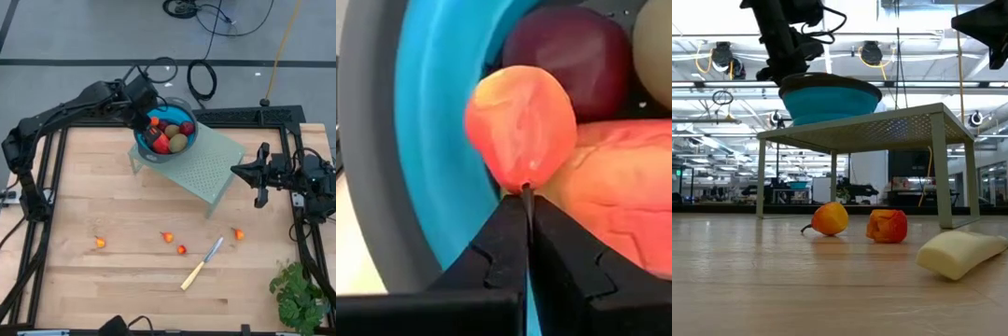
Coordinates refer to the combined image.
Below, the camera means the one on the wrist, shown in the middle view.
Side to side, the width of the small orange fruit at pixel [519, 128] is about 29 millimetres.
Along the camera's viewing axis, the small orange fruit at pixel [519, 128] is 105 millimetres out.
